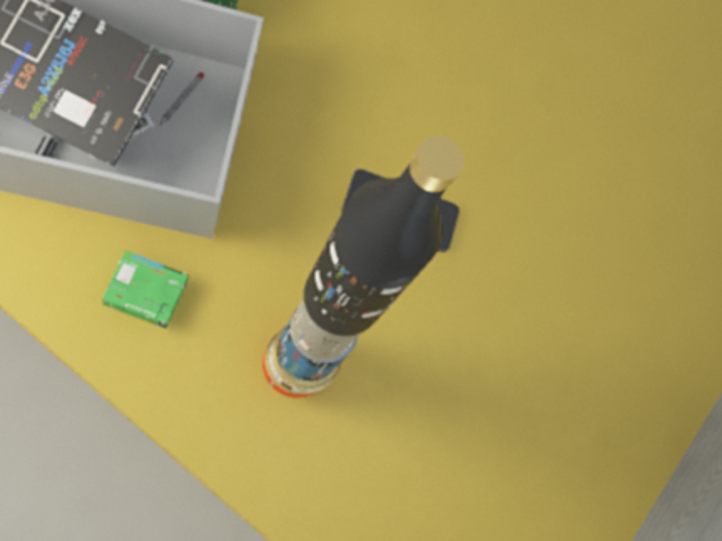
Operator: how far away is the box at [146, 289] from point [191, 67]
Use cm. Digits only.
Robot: 32.8
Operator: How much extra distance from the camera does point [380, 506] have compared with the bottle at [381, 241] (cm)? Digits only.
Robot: 45.3
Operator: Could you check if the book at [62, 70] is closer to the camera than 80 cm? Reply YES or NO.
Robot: NO
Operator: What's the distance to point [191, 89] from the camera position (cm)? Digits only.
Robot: 117.2
